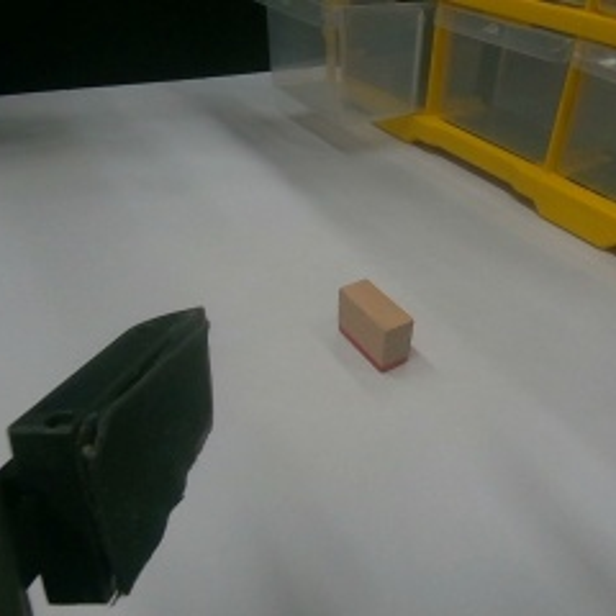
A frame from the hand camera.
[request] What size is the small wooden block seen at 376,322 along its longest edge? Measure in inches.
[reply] About 1.6in.
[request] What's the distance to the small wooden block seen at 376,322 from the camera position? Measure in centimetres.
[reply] About 22.8cm.
